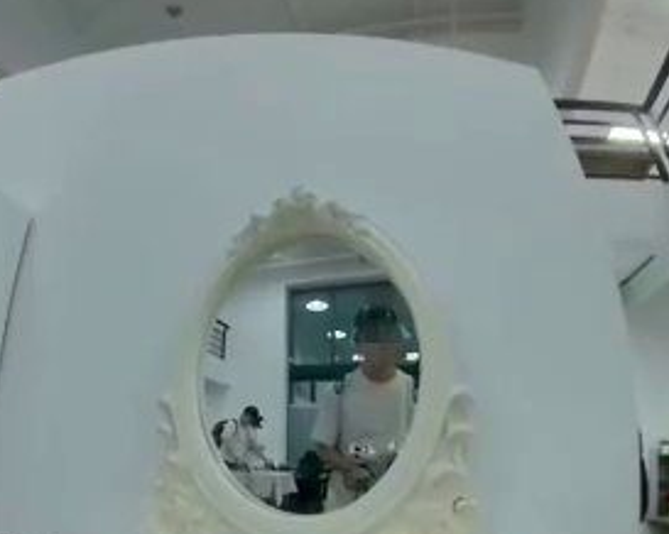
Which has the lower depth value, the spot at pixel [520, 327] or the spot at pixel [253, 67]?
the spot at pixel [520, 327]
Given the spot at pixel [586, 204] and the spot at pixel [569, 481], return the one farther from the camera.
the spot at pixel [586, 204]
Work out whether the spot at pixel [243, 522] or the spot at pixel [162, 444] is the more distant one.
the spot at pixel [162, 444]
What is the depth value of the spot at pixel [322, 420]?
643 mm
